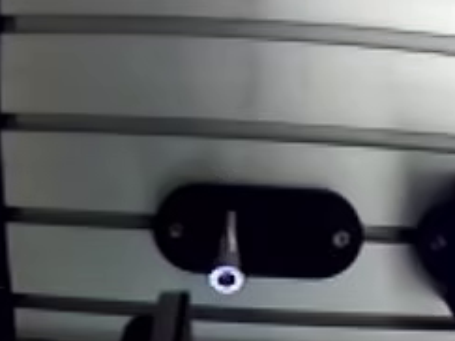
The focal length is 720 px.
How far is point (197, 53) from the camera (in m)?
0.338
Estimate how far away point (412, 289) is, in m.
0.377
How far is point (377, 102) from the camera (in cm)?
34.4
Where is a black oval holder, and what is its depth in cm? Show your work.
Pixel: (300, 229)
Edge pixels: (152, 226), (361, 235)
Apparent size = √((361 - 152)² + (235 - 226)²) = 209 px
Real size ≈ 10.5 cm
Depth = focal length × real size / apparent size = 720 × 10.5 / 209 = 36.2 cm
